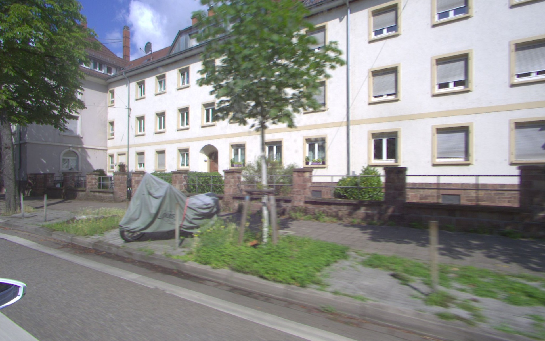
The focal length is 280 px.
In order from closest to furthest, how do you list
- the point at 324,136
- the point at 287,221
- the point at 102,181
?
the point at 287,221 < the point at 324,136 < the point at 102,181

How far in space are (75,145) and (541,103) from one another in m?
30.7

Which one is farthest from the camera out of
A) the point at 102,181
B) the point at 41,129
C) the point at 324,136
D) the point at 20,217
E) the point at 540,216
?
the point at 41,129

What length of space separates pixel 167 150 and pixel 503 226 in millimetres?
21100

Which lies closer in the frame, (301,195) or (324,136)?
(301,195)

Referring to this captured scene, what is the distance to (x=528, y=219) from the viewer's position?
6216mm

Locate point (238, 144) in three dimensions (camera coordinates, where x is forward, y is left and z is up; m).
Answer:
(18.33, 2.28, 1.95)

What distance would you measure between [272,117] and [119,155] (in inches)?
1001

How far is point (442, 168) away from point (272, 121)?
34.1ft

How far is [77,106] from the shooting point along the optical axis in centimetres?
1518

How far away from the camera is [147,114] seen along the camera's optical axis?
2361 cm

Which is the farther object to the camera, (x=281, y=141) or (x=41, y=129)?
(x=41, y=129)

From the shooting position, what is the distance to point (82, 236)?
22.5 feet

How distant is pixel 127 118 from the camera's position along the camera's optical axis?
25129 mm

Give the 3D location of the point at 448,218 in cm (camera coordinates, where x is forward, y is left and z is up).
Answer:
(700, -442, -102)

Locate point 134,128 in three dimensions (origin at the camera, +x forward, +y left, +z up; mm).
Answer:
(24568, 12212, 4043)

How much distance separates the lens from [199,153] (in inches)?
797

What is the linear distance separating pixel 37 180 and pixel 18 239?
57.4 feet

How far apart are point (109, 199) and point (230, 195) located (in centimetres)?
862

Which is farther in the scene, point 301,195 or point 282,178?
point 282,178

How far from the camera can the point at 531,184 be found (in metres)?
6.18

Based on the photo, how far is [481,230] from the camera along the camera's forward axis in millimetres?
6613

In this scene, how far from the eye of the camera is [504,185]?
11.1 meters
